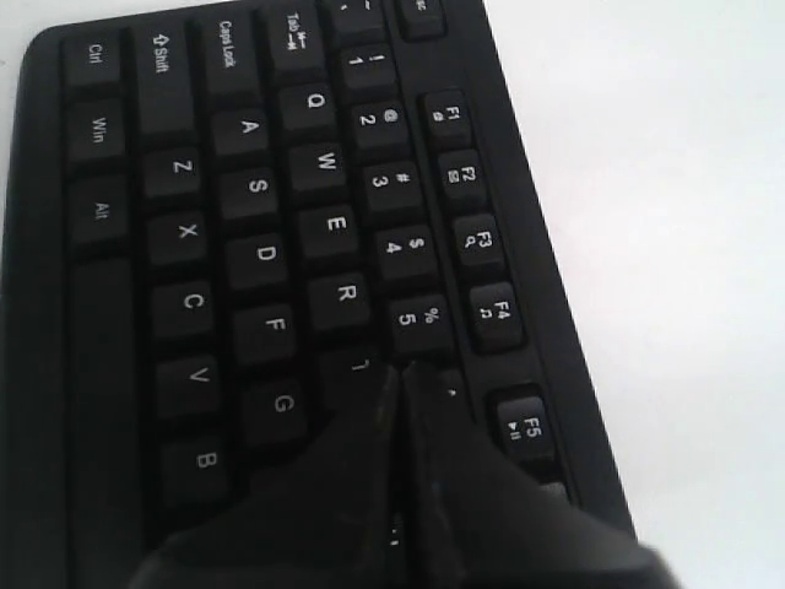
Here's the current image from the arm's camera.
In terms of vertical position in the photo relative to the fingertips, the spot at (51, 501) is further down.
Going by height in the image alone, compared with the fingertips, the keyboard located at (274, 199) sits higher.
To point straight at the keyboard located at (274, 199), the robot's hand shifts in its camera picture up.
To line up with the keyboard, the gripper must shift left.
